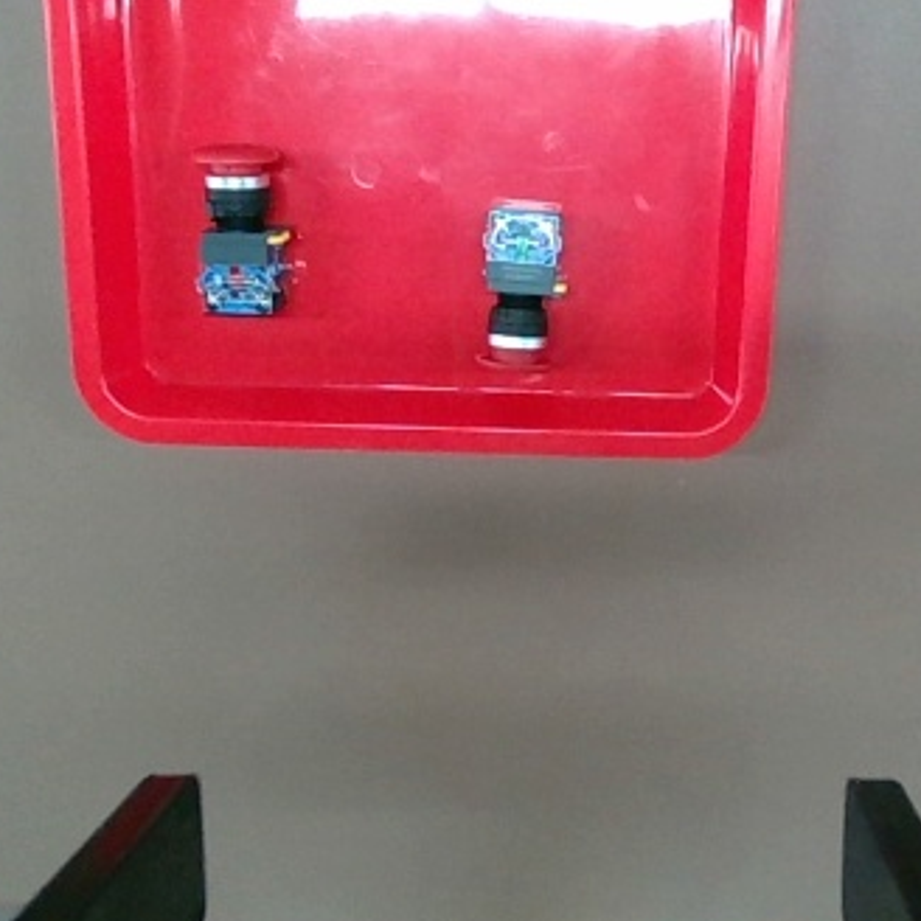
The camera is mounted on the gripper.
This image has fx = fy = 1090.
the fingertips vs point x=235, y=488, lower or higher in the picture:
Lower
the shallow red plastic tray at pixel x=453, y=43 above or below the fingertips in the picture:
Above
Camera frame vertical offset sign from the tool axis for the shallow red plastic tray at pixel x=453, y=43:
Up
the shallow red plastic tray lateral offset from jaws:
2.3 in to the left
